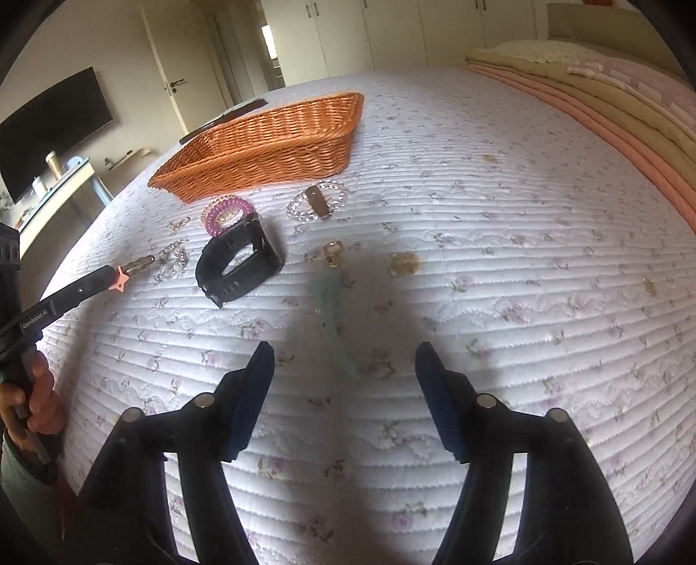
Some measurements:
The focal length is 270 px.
Checking: how far is point (x=286, y=436) from my camera right now? ~114 mm
Let me know whether point (x=557, y=215) is farther from the camera than 130 mm. yes
If you measured straight from point (x=363, y=140) to point (x=557, y=215) with a ruler, what would you get? ~267 mm
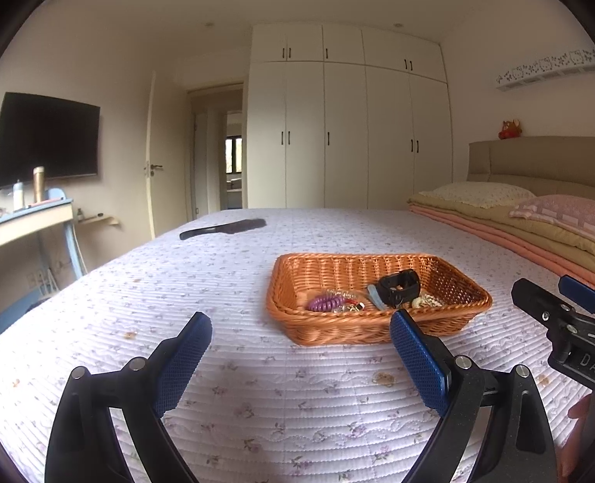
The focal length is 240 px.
Checking: how far is point (x=337, y=75) from my camera right now? ~1850 mm
Let me know whether point (x=340, y=83) is farther from the camera than 4100 mm. no
If you measured straight from point (x=340, y=83) to point (x=411, y=129) with a ruler, what would you get? ~819 mm
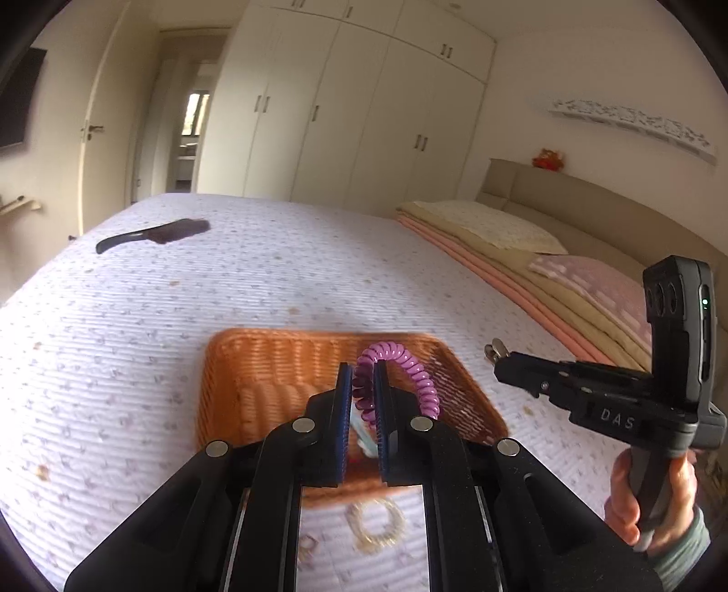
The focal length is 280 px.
Checking: how far is point (x=355, y=313) from my camera right now? ~507 mm
Let me know whether point (x=553, y=131) is farther from the camera than 2500 mm. no
If you measured straight from point (x=488, y=182) to point (x=553, y=131) with a ruler, what would you get? ~639 mm
